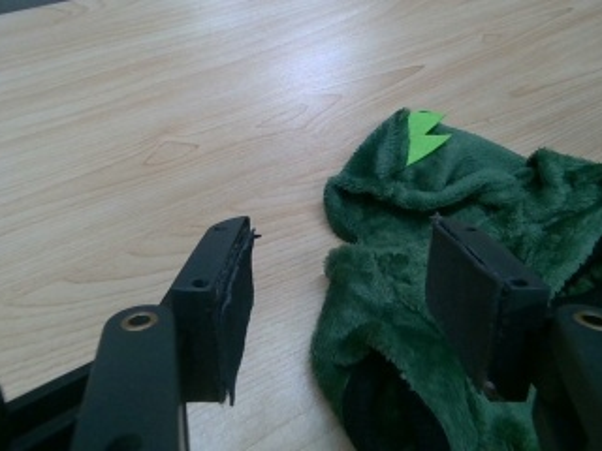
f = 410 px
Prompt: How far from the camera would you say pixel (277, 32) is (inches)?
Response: 11.9

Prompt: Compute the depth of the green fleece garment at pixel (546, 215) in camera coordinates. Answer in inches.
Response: 7.4

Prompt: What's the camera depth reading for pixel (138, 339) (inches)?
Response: 2.5

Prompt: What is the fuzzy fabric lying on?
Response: On a wood-grain surface

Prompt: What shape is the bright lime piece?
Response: It is jagged, with pointed spikes like a zigzag.

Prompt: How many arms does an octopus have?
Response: An octopus has eight arms.

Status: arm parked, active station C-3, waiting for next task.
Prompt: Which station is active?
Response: The active station is C-3.

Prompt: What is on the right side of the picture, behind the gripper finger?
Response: It is a dark green, fuzzy fabric item that looks like a small garment.

